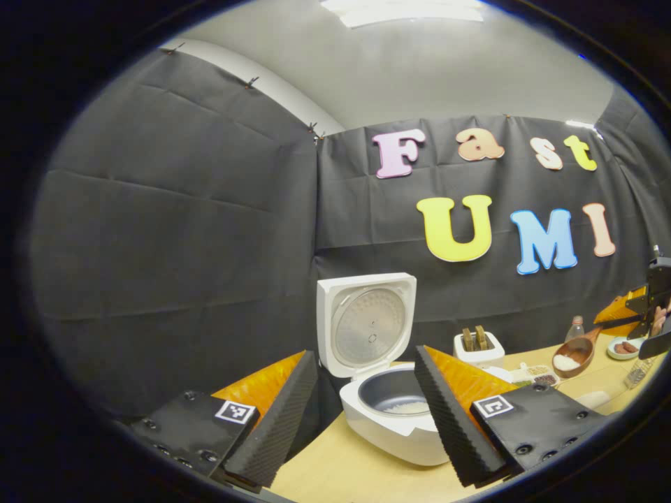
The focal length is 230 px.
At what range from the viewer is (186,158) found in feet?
1.96

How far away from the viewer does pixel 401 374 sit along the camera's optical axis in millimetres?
455

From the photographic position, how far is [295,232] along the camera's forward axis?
3.555 ft

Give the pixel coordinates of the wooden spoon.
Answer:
(570, 354)

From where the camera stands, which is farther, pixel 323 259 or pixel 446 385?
pixel 323 259

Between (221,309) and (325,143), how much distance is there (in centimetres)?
126.3

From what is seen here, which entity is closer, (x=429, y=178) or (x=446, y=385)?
(x=446, y=385)

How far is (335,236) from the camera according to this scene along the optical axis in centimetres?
114.2

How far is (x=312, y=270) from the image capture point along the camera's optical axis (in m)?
1.15

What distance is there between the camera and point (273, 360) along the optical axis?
2.688ft

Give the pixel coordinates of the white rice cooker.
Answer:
[392,427]

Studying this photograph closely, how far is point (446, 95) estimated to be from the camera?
69.29 inches

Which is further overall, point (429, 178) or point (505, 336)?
point (429, 178)

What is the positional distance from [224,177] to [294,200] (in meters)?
0.42

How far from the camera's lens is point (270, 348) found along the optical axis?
0.83 metres

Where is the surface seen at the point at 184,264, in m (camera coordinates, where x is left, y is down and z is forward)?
(0.487, 0.045, 0.598)

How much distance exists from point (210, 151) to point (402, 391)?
1095 mm

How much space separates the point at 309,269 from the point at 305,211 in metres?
0.35

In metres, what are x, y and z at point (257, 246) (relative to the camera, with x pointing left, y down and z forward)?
(0.323, -0.025, 0.882)
